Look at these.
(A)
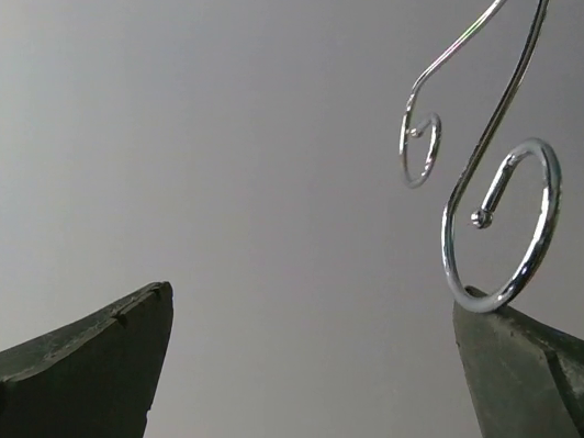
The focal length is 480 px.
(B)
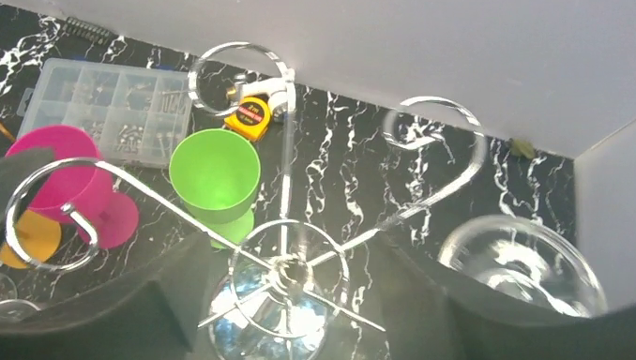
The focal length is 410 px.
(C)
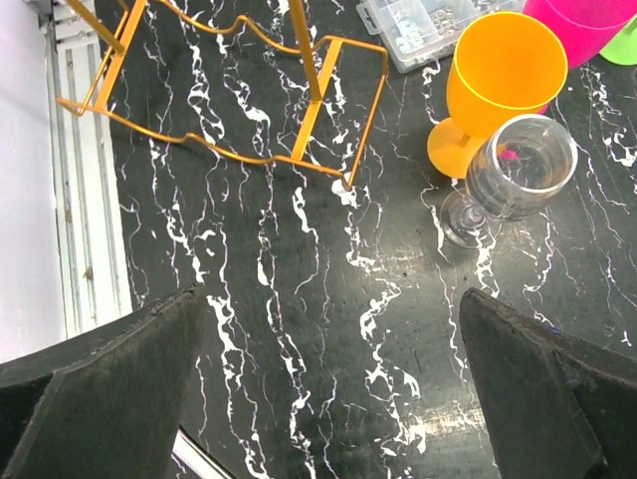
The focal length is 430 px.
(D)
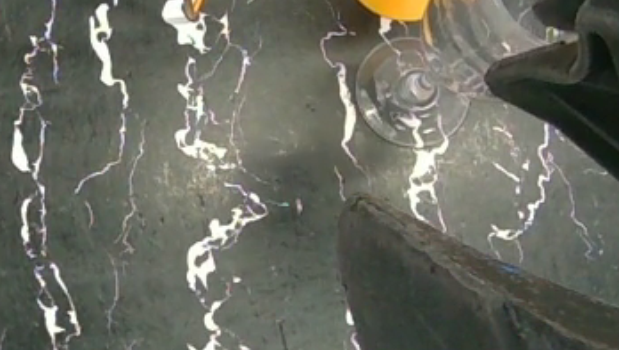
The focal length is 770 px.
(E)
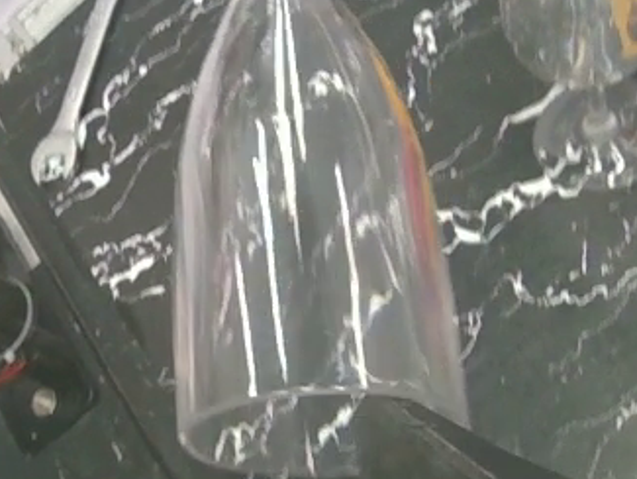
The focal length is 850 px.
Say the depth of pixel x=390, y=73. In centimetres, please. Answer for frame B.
Approximately 57.8 centimetres.

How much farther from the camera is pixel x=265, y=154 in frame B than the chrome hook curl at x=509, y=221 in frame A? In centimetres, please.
9.4 centimetres.

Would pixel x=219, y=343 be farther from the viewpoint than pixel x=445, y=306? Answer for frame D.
Yes.

